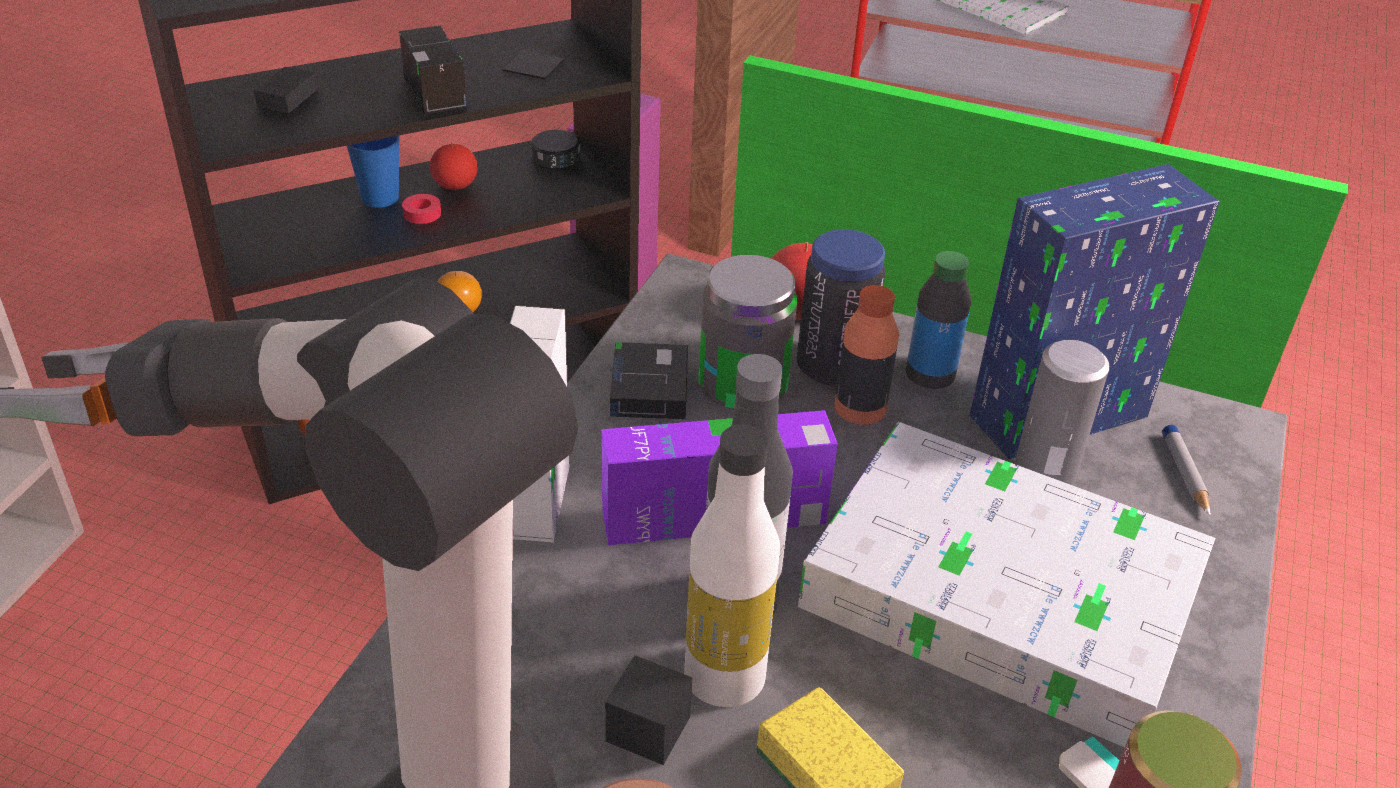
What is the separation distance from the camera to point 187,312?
8.914 feet

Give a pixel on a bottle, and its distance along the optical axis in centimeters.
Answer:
(732,577), 88.2 centimeters

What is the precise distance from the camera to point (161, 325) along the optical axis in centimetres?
81.1

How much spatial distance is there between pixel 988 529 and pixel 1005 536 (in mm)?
14

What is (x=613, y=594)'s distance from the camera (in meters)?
1.047

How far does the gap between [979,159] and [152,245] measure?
2.050 meters

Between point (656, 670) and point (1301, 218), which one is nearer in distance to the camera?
point (656, 670)

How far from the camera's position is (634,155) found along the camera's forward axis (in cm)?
222.2

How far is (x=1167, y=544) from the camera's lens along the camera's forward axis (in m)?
1.039

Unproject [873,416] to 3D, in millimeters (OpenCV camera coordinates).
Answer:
(156, 20, 1211)

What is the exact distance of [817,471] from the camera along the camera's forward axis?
107.3 centimetres

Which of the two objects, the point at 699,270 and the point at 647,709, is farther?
the point at 699,270

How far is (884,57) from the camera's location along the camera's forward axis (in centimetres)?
303.9

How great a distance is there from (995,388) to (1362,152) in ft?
8.960

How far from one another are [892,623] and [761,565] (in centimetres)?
16.7

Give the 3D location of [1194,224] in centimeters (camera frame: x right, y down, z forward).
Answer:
(40.1, -13.8, 109.4)

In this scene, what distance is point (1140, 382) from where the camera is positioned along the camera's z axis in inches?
47.16

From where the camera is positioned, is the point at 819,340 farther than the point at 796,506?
Yes
